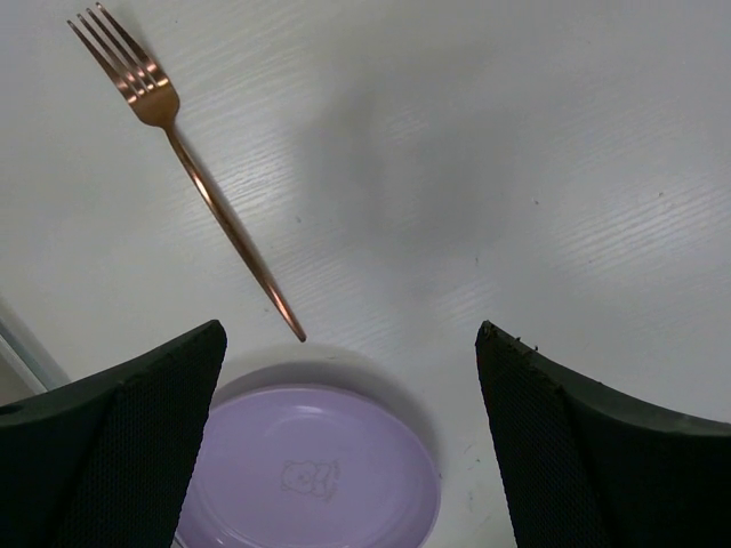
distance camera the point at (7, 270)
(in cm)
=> Around 27.9 cm.
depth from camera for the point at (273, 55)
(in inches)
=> Around 9.5 in.
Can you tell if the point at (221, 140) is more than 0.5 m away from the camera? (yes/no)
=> No.
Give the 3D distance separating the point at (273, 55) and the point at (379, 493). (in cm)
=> Around 31.6 cm.
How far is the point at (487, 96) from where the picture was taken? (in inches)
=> Around 9.9 in.
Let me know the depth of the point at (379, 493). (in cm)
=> Around 35.0 cm.
